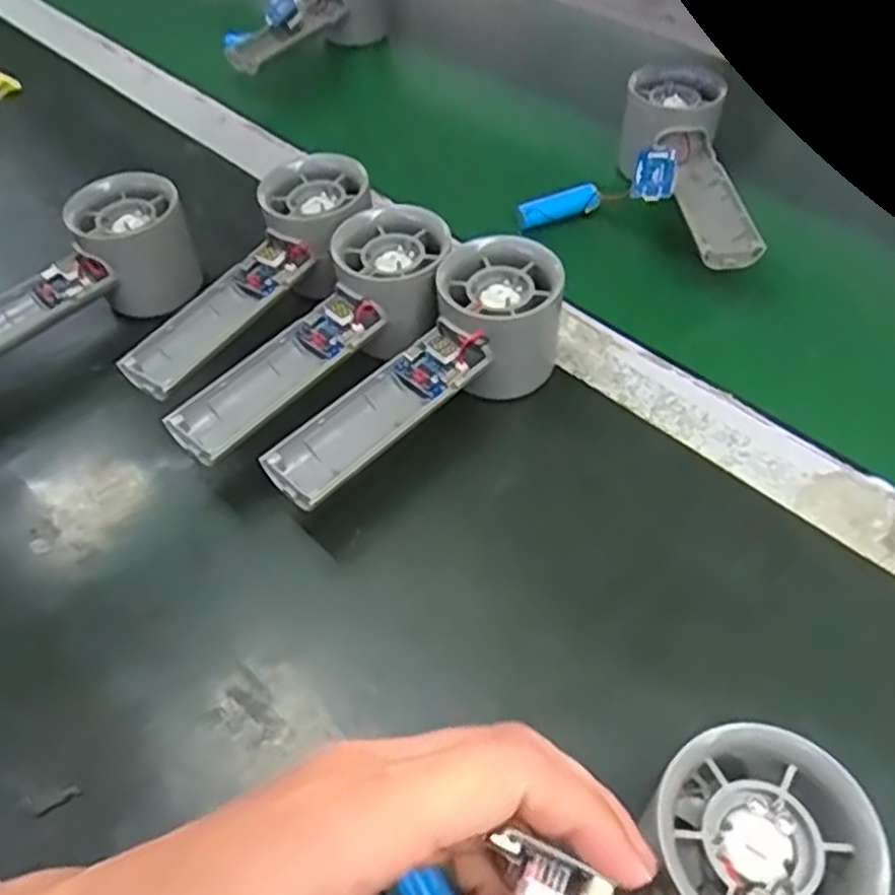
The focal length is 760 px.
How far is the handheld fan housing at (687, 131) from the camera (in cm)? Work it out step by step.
Endpoints: (663, 65), (713, 270)
Actual size ≈ 12.3 cm
Apparent size = √((713 − 663)² + (270 − 65)²) = 211 px
Distance = focal length × actual size ÷ apparent size = 760 × 12.3 ÷ 211 = 44.3 cm
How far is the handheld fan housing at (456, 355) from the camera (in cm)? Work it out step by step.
Endpoints: (545, 247), (303, 511)
Actual size ≈ 16.1 cm
Apparent size = √((545 − 303)² + (511 − 247)²) = 358 px
Distance = focal length × actual size ÷ apparent size = 760 × 16.1 ÷ 358 = 34.2 cm
